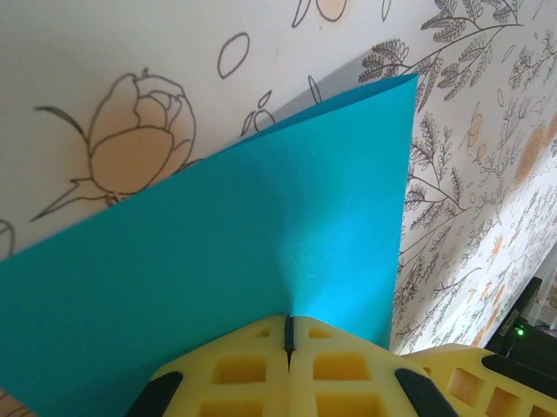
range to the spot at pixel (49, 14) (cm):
3.9
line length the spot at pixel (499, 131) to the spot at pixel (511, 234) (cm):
13.7
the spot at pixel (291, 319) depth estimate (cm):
8.7
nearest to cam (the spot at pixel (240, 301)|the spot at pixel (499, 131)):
spot at pixel (240, 301)
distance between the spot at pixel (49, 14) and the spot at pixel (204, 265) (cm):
4.6
